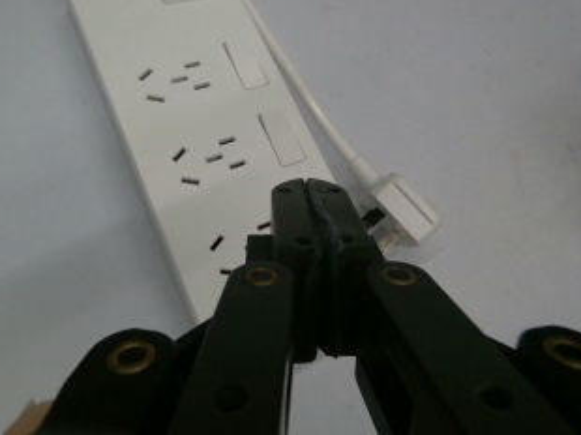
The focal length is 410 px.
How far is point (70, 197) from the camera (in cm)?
19.0
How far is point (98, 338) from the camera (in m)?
0.175
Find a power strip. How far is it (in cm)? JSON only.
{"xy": [212, 128], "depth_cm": 19.1}
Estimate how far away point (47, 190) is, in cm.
18.8
